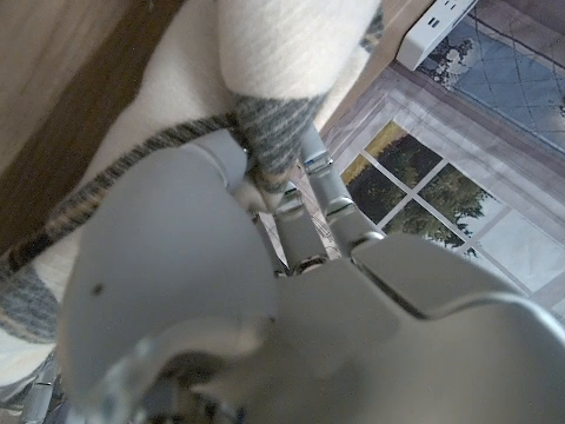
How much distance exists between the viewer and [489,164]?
54.6 centimetres

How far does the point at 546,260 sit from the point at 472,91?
0.301 metres

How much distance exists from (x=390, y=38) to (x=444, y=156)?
0.227 meters

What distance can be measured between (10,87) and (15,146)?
0.104ft

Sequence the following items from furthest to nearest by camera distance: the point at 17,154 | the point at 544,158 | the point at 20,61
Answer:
1. the point at 544,158
2. the point at 17,154
3. the point at 20,61

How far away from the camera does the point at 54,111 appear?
0.410ft

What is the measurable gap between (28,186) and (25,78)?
66 millimetres

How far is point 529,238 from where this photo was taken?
52.2 cm

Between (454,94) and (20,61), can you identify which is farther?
(454,94)

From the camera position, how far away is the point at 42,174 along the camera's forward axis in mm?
142

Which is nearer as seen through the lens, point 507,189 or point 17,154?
point 17,154

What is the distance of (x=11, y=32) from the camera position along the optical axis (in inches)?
3.66

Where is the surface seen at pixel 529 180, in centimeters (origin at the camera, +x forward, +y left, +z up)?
(53.1, -41.4, 4.8)

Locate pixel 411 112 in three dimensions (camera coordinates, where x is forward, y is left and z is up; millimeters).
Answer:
(586, -252, 184)

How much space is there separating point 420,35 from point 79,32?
1.848ft

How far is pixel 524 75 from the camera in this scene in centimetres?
55.9

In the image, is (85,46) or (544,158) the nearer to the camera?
(85,46)

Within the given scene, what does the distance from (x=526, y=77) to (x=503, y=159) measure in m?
0.145

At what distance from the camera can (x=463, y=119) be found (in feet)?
1.857

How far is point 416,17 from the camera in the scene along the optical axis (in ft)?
1.675

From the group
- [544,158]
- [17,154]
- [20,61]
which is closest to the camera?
[20,61]

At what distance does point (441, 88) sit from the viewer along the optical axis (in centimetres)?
58.2

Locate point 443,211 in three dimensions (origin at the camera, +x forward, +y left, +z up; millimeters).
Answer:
(551, -294, 0)
